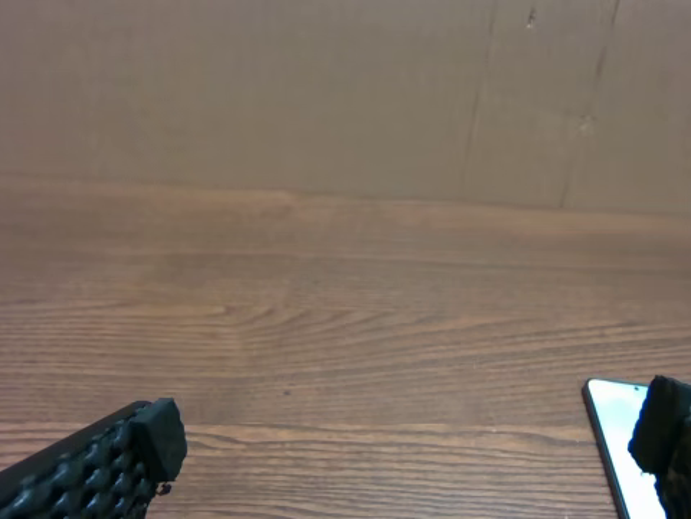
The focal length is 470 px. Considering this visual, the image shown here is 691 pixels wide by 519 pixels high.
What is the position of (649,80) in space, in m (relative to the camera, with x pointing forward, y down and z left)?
(0.545, -0.224, -0.380)

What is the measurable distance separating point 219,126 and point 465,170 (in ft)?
1.037

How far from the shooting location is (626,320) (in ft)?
1.338

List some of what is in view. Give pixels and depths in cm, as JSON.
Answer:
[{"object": "brown wall", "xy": [363, 101], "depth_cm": 57.1}]

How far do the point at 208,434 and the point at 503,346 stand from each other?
0.228 metres

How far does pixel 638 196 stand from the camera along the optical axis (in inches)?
24.27

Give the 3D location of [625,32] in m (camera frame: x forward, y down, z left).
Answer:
(0.522, -0.270, -0.333)

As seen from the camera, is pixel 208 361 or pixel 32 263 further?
pixel 32 263

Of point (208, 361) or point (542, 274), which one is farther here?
point (542, 274)

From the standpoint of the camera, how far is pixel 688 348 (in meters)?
0.376

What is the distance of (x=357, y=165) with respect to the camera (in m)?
0.608

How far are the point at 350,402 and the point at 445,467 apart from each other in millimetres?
76

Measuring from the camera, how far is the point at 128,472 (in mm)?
84

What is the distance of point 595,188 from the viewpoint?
0.613m

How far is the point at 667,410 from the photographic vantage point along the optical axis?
79mm

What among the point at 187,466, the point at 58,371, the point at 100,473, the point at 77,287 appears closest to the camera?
the point at 100,473

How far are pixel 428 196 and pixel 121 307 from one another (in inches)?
15.39

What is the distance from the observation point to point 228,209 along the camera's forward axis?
567 mm
